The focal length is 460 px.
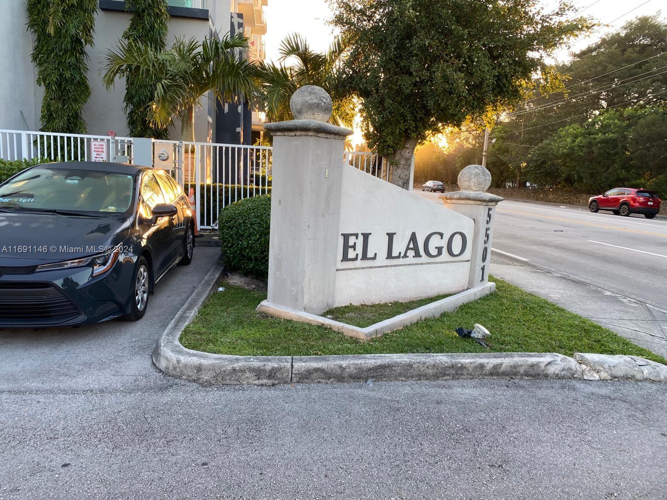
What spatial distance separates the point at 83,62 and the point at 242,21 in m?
13.7

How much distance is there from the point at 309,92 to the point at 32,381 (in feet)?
11.6

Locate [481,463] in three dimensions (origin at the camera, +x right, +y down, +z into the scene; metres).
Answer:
(0.92, 1.33, 2.86)

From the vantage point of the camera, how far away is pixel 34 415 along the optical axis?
10.3 feet

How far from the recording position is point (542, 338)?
15.8 feet

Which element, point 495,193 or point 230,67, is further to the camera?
point 495,193

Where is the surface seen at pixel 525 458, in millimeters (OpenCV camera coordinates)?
(1228, 1334, 2943)

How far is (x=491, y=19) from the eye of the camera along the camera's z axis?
9.92 meters

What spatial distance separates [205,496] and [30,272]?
8.63 feet

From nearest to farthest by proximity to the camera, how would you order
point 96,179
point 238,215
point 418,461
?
point 418,461, point 96,179, point 238,215

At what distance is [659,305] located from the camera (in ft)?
22.8

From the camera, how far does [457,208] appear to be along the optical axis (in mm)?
6336

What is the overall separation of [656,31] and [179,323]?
154 feet

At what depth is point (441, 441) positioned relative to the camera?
308 centimetres

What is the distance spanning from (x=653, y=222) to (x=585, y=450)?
78.1 feet

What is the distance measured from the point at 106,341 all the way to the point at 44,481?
2.07 meters

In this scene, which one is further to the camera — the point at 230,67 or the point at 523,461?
the point at 230,67

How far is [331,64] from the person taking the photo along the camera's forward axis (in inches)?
453

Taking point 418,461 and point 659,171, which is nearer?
point 418,461

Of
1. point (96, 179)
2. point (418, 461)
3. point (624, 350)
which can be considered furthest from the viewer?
point (96, 179)

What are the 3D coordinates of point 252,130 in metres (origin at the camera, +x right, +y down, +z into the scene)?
(-4.74, -6.94, 26.81)

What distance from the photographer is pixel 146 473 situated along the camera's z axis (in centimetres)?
262

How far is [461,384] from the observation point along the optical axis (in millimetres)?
3902
